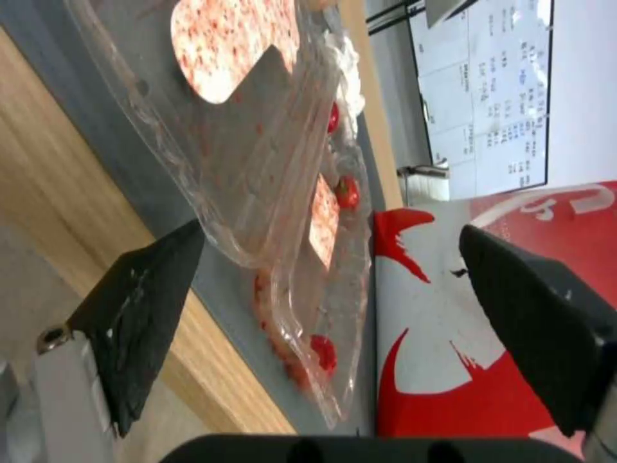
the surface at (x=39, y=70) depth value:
3.5 inches
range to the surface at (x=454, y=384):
11.5 inches
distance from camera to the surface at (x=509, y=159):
111.2 inches
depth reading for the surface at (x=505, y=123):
105.6 inches
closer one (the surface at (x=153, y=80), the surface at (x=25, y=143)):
The surface at (x=25, y=143)
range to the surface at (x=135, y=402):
3.1 inches
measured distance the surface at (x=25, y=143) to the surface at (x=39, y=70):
0.7 inches
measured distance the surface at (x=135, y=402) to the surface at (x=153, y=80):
3.6 inches
